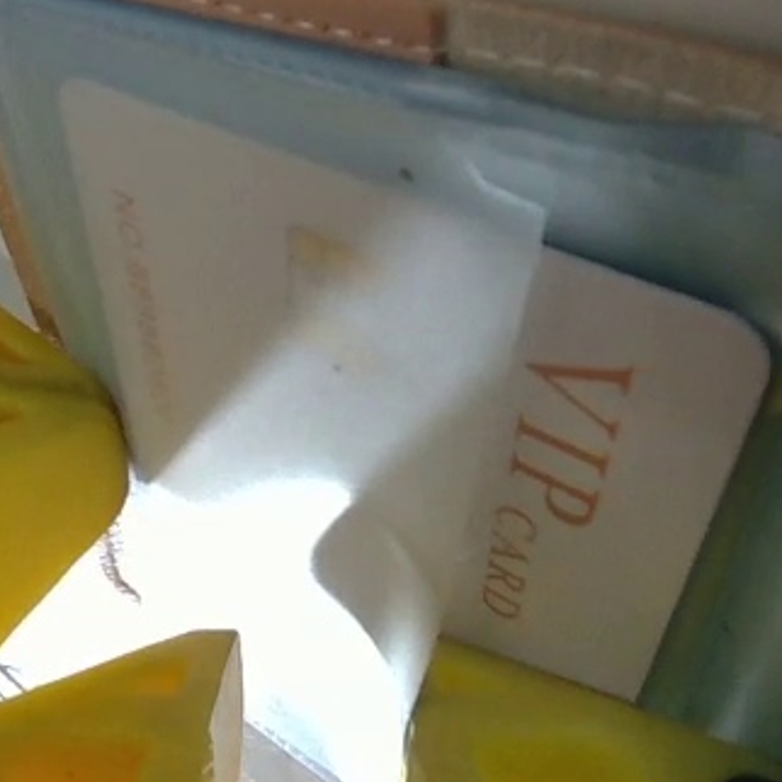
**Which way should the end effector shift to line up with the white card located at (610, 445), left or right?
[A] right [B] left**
[A] right

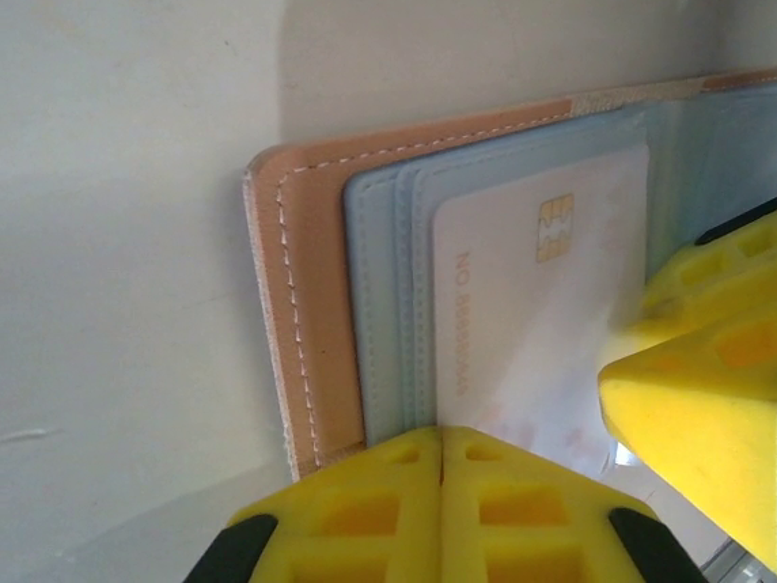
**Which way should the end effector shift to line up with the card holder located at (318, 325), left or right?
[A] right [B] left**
[B] left

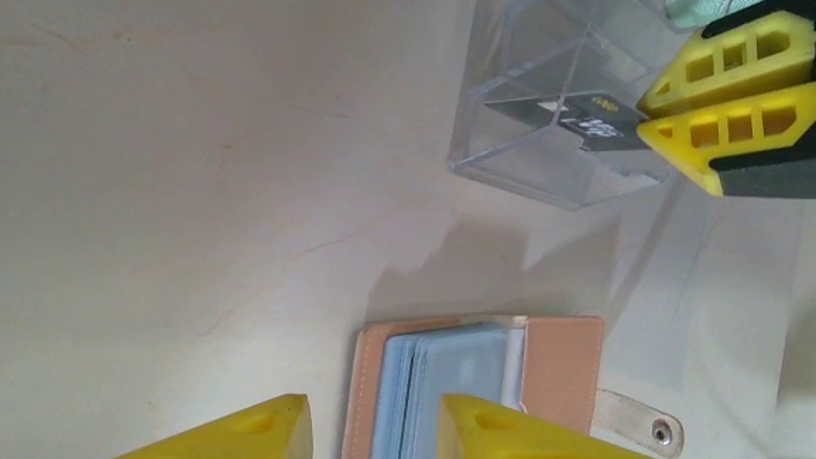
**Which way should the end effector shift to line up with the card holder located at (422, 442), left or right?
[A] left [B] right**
[B] right

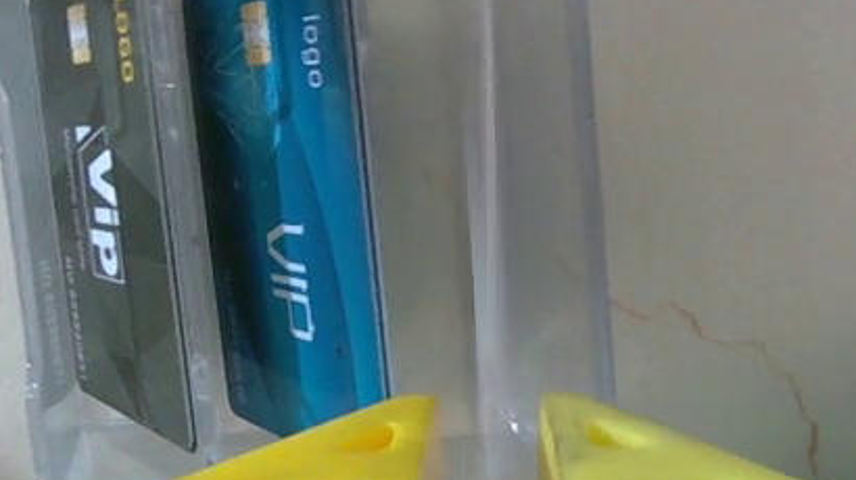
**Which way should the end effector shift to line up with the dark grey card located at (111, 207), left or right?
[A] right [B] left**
[B] left

